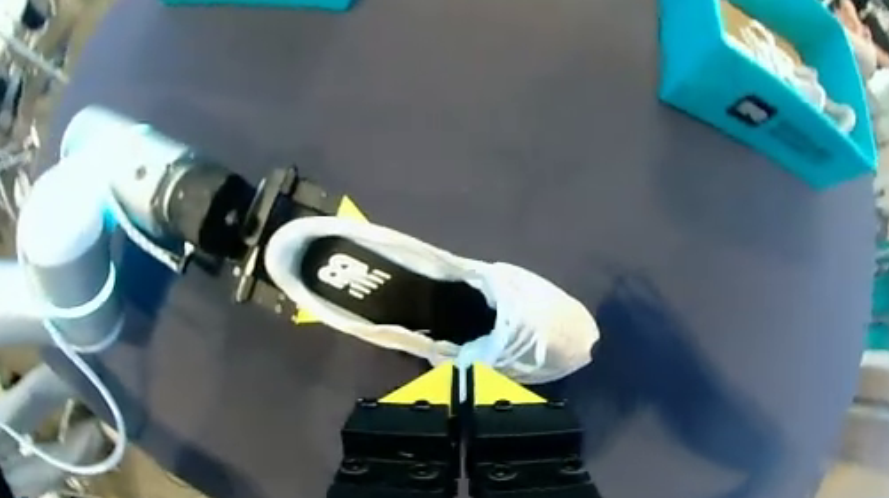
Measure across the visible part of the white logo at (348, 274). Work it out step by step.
Actual size ≈ 5.1 cm
Edge pixels: (325, 264), (377, 288)
Size in the image = √((377 - 325)² + (288 - 264)²) = 57 px
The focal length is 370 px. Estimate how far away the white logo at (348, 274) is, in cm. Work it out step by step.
Distance from the camera = focal length × actual size / size in the image = 370 × 5.1 / 57 = 33.1 cm
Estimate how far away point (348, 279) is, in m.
0.312
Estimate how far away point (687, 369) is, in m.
0.360
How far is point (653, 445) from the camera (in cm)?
34.5
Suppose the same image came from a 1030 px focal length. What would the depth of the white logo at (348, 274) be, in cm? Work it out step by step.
Distance from the camera = focal length × actual size / size in the image = 1030 × 5.1 / 57 = 92.2 cm
